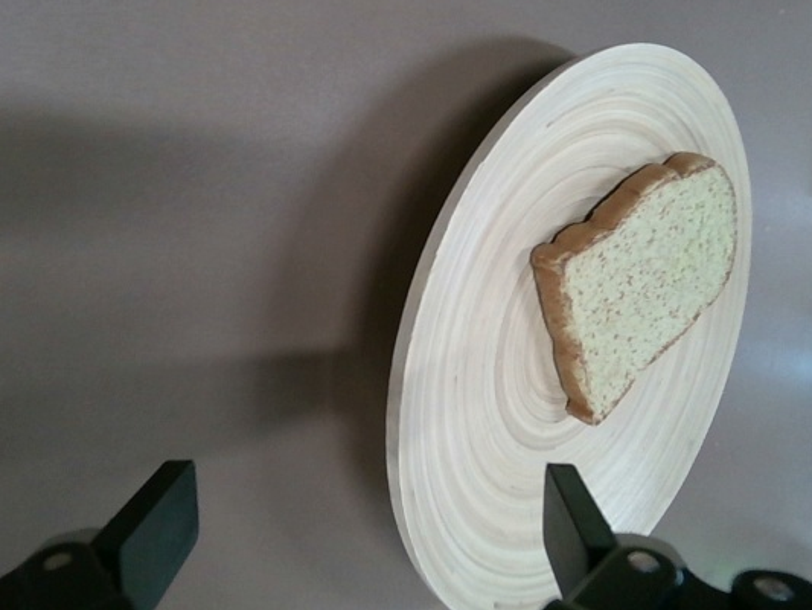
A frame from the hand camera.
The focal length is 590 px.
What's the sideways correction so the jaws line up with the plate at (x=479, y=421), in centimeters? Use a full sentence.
For the fingers to line up with the plate at (x=479, y=421), the hand should shift 4.5 cm to the right.

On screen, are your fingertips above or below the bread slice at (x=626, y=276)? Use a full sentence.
The fingertips appear below the bread slice at (x=626, y=276) in the camera image.

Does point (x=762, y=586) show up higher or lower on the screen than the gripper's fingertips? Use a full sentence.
In the 2D image, point (x=762, y=586) appears lower than the gripper's fingertips.

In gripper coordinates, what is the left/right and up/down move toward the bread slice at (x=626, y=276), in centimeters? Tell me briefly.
It's 12.6 cm to the right and 4.8 cm up.

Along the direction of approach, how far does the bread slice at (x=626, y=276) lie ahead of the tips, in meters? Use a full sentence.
The approach depth from the fingertips to the bread slice at (x=626, y=276) is about 0.153 m.

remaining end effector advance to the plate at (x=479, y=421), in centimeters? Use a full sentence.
The axial distance from the jaws to the plate at (x=479, y=421) is 11.8 cm.

